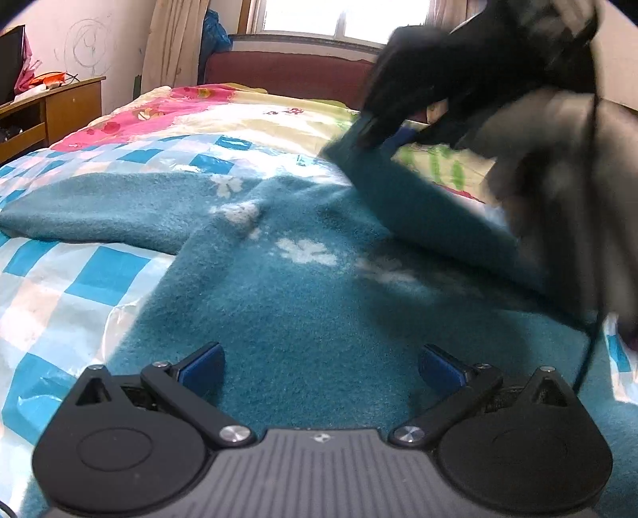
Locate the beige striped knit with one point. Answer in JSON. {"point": null}
Depth to the dark red headboard, please. I need it in millimetres. Answer in JSON. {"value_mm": 1650}
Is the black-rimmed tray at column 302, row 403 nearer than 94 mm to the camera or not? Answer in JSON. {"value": null}
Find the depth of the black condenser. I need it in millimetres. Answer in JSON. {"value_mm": null}
I'm trying to figure out if the spot at pixel column 294, row 81 or the blue-checked plastic sheet at column 80, row 275 is closer to the camera. Which? Answer in JSON. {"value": "blue-checked plastic sheet at column 80, row 275"}
What is the depth value of the small teal fleece garment at column 287, row 287? I need it in millimetres. Answer in JSON. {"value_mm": 201}
